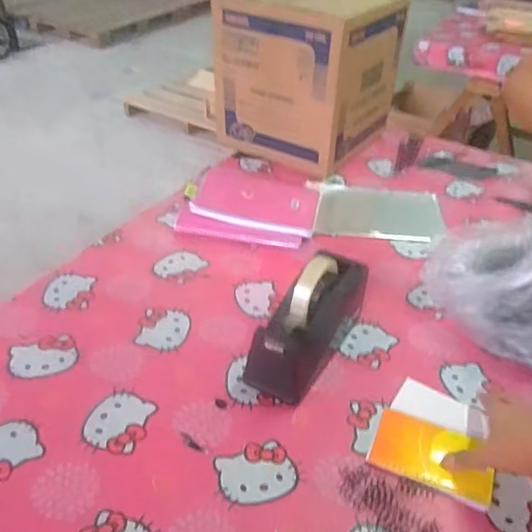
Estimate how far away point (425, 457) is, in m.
0.595
